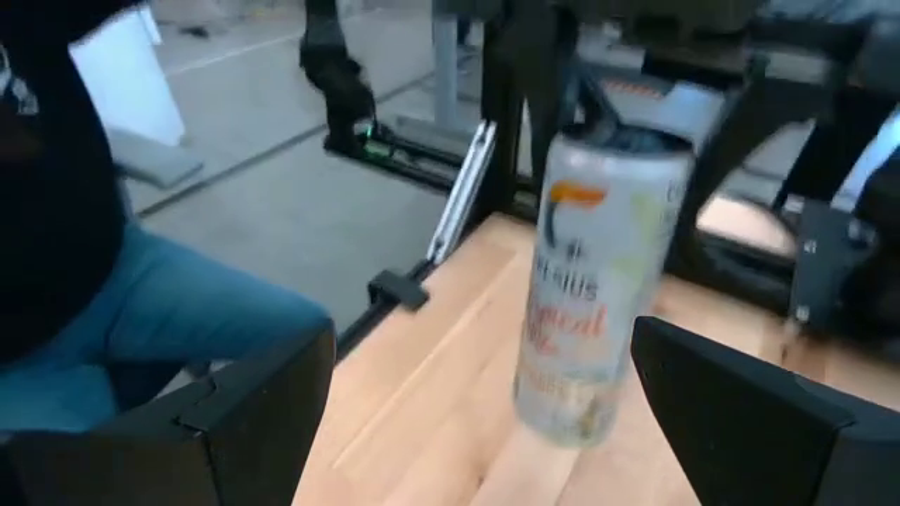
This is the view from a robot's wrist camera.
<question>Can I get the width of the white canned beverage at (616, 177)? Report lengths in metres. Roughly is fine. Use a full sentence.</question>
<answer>The white canned beverage at (616, 177) is roughly 0.05 m across.</answer>
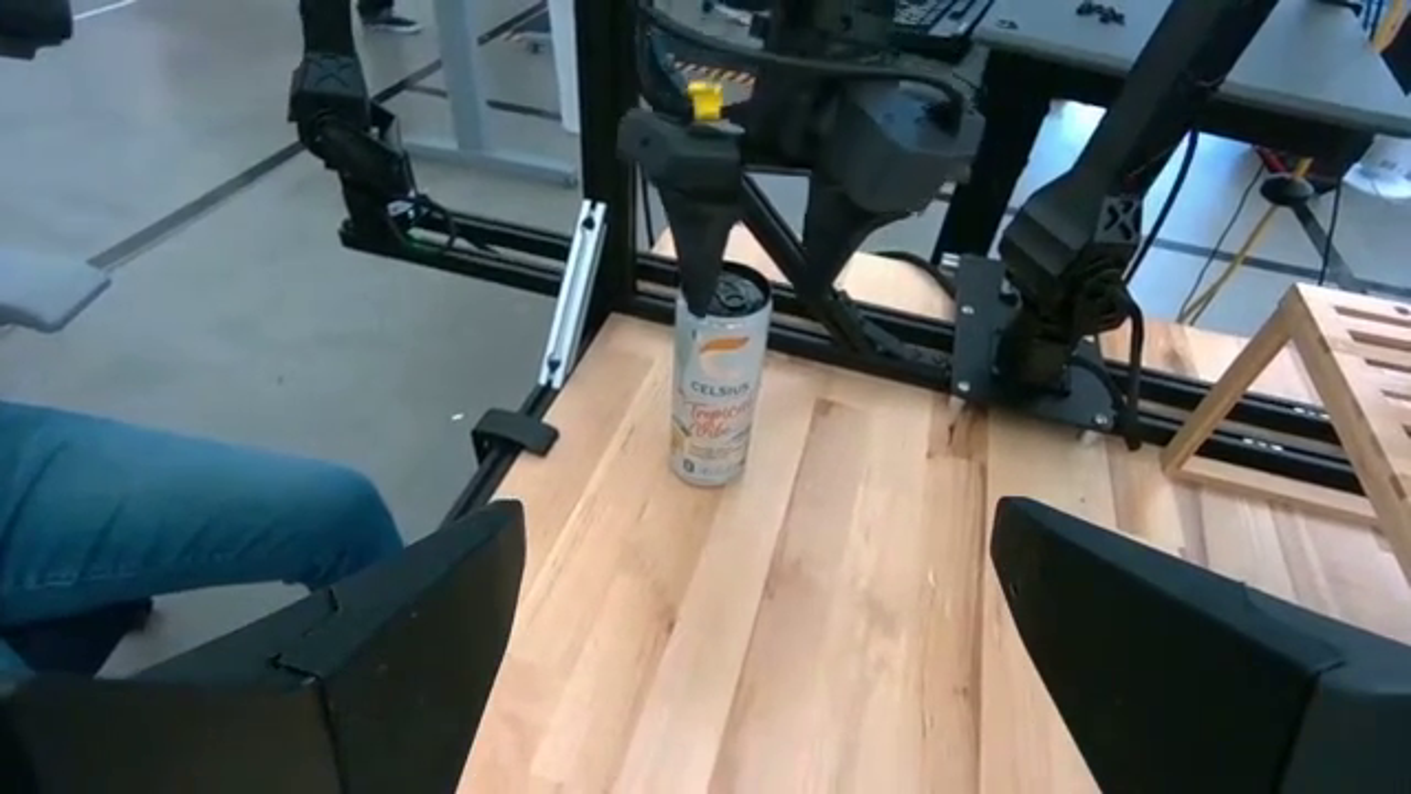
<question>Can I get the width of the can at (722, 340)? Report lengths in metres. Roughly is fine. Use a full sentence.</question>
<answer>The can at (722, 340) is roughly 0.05 m across.</answer>
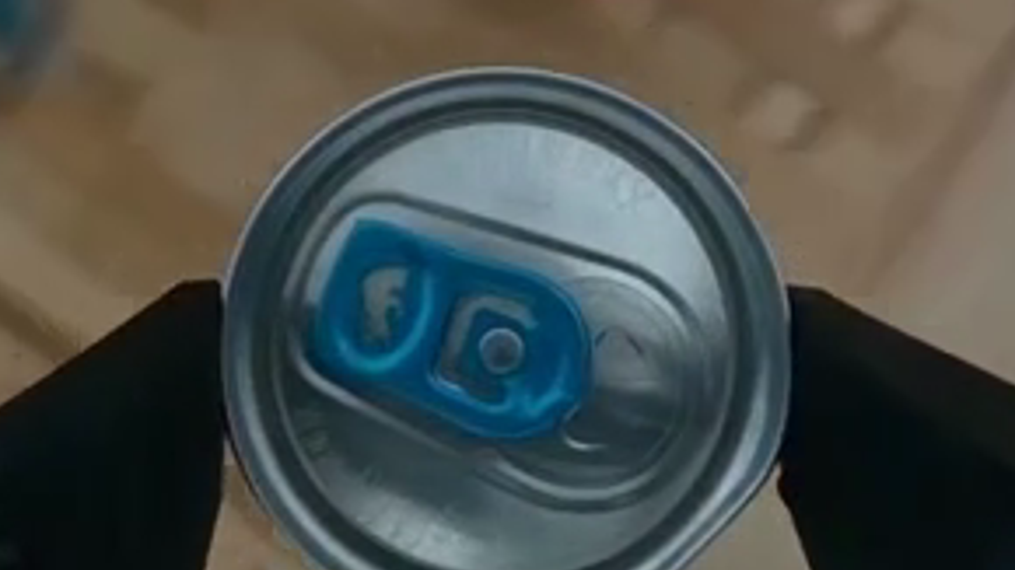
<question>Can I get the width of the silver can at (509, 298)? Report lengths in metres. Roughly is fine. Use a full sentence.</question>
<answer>The silver can at (509, 298) is roughly 0.05 m across.</answer>
